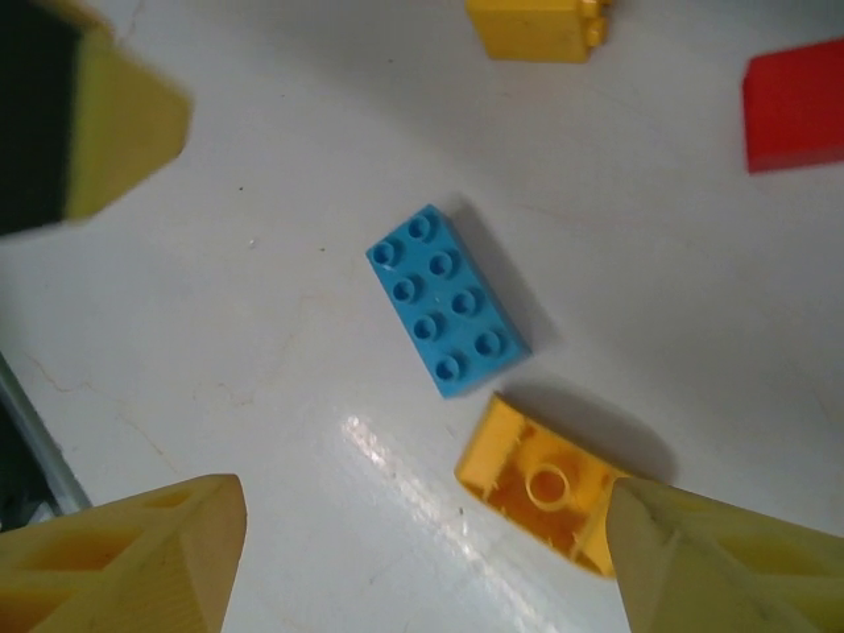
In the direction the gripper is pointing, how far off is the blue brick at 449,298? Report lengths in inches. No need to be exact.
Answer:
4 in.
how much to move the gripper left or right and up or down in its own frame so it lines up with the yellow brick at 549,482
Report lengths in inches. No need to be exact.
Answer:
2 in to the right, 2 in down.
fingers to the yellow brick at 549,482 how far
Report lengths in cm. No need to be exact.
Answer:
8 cm.
